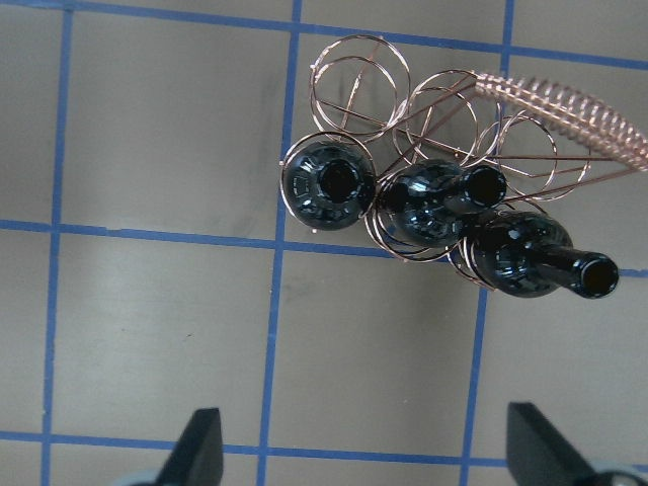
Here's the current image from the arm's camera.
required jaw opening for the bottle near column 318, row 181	0.075 metres
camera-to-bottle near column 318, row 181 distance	0.349 metres
